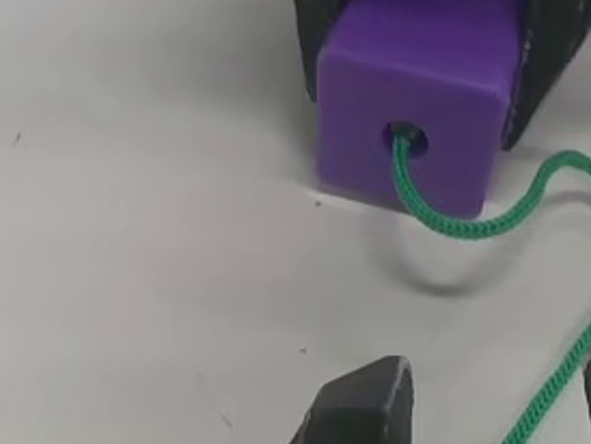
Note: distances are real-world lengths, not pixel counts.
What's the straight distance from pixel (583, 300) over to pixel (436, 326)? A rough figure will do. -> Best guess: 3 centimetres.
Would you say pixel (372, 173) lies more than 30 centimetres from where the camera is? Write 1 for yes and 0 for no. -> 0
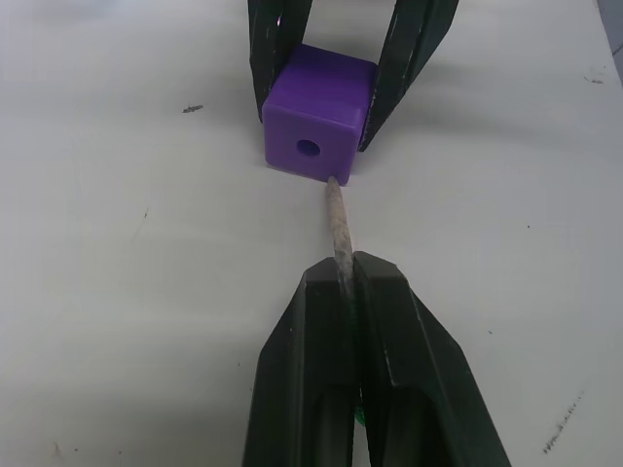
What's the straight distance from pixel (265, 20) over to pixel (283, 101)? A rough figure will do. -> Best guess: 2 centimetres.
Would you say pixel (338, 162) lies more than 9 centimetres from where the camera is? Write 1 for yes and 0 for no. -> 1
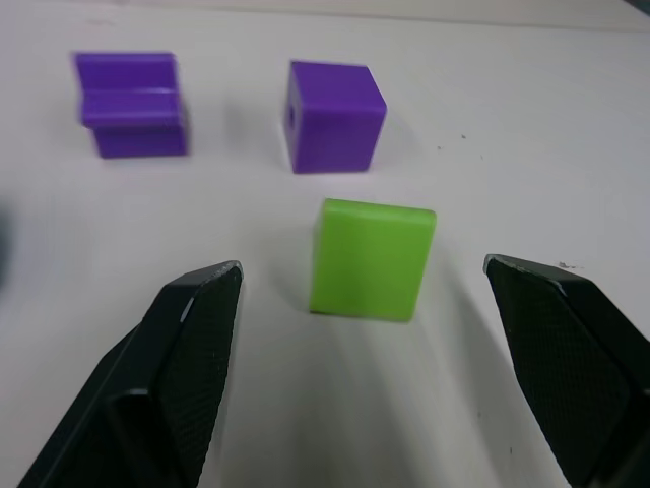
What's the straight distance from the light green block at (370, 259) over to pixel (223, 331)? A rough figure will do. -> Best guess: 5 centimetres.
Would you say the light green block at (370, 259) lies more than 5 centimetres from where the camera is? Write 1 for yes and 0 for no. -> 1
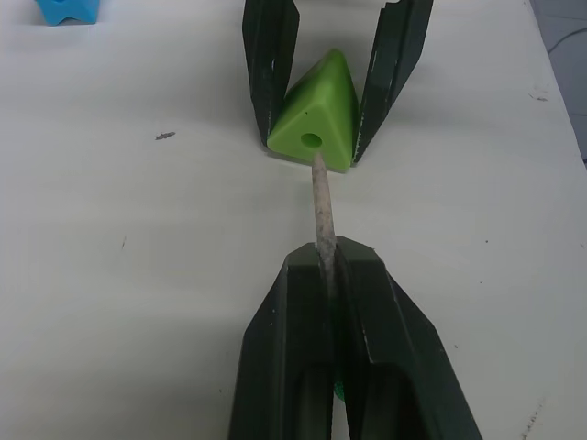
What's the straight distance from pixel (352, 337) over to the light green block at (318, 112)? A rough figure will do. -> Best guess: 8 centimetres.
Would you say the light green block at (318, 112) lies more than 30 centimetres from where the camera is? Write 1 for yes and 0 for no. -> 0
